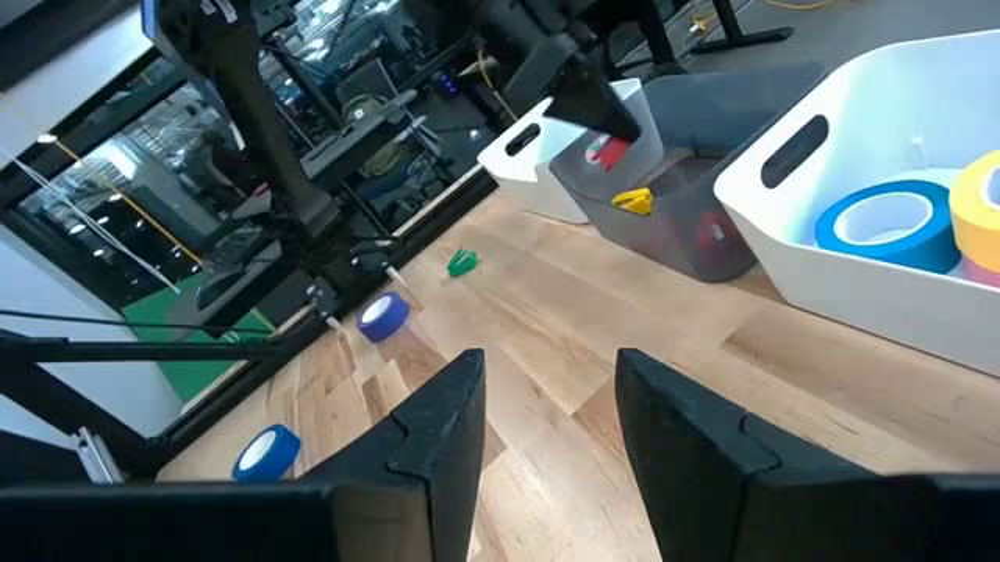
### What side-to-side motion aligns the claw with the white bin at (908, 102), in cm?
Right: 21.4 cm

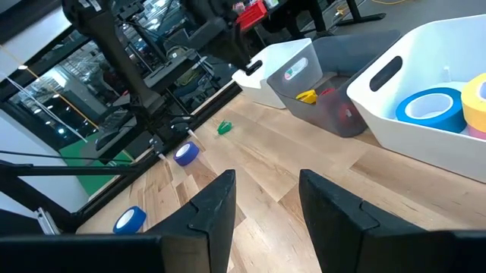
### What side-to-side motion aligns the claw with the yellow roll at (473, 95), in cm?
Right: 17.9 cm

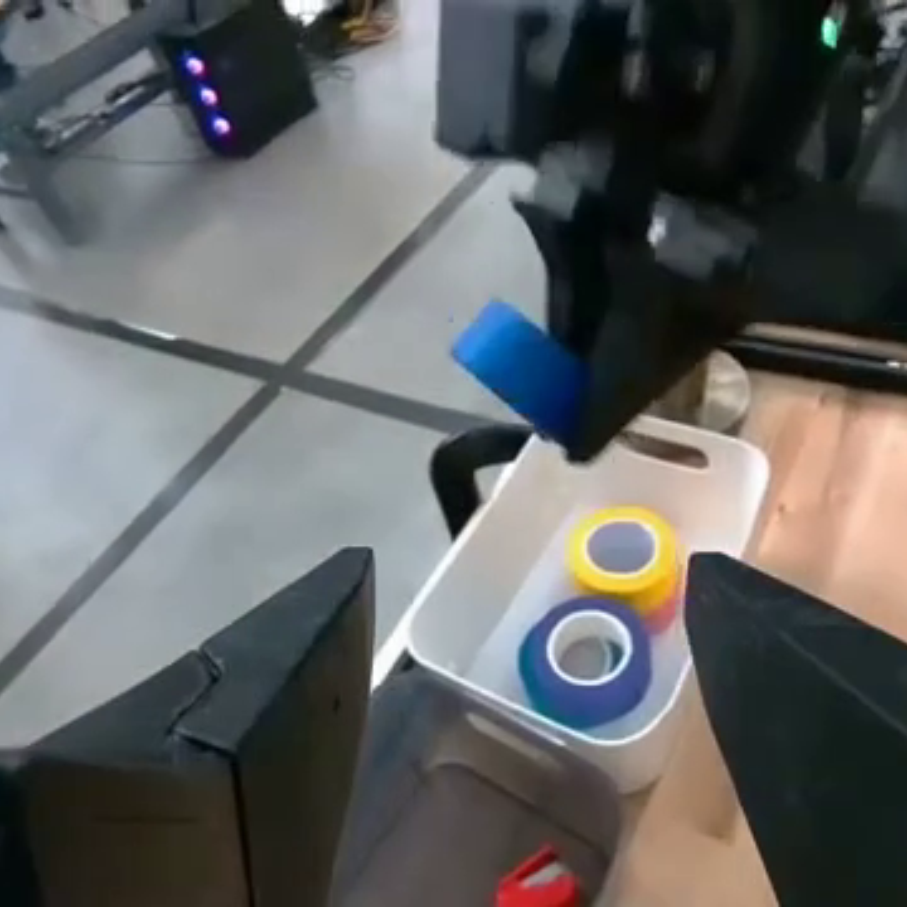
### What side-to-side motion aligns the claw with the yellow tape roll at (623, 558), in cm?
Right: 8.2 cm

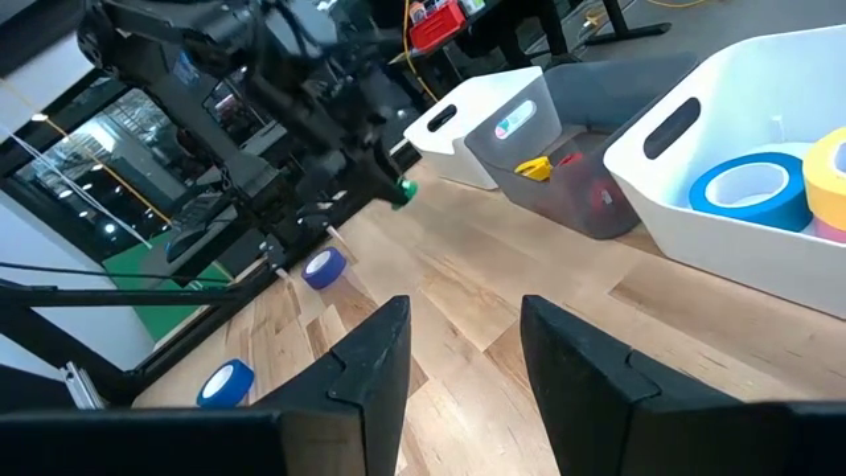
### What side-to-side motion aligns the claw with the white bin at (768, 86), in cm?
Right: 21.4 cm

